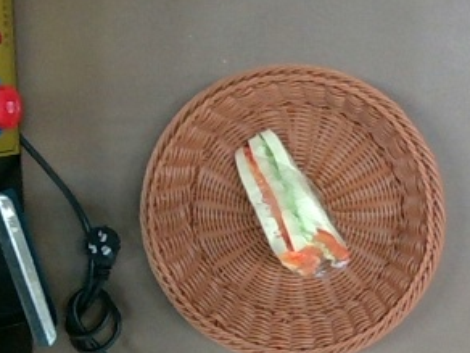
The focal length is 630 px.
Estimate the true distance between the sandwich @ [288, 202] and the basket @ [193, 286]. Give it in inches. Return JSON. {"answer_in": 6.1}
How much is the width of the sandwich @ [288, 202]? Give it in inches. Return JSON. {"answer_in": 2.2}
How far is the basket @ [193, 286] from me, looking through this camera? Give it in inches. Return JSON. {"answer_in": 25.1}
